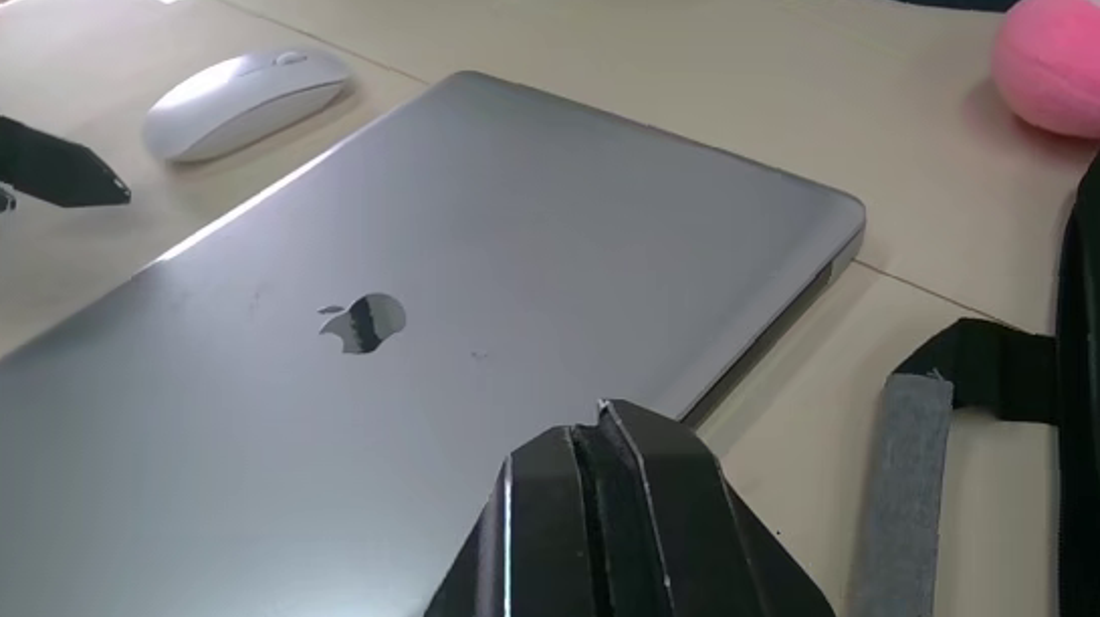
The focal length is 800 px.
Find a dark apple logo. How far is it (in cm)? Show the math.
Position in the image: (372, 321)
Endpoints: (332, 334), (404, 313)
Size in pixels = √((404 − 332)² + (334 − 313)²) = 75 px
True size ≈ 2.7 cm
Depth = focal length × true size / size in pixels = 800 × 2.7 / 75 = 28.8 cm
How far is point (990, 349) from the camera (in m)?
0.244
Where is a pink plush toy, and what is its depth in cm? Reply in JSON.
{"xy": [1080, 45], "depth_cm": 29.4}
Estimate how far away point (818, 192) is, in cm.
29.6
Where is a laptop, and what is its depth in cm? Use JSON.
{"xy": [166, 543], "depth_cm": 23.4}
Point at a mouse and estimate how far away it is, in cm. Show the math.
Position in the image: (251, 95)
Endpoints: (145, 144), (336, 56)
Size in pixels = √((336 − 145)² + (144 − 56)²) = 210 px
True size ≈ 10.9 cm
Depth = focal length × true size / size in pixels = 800 × 10.9 / 210 = 41.5 cm
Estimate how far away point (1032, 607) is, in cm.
20.0
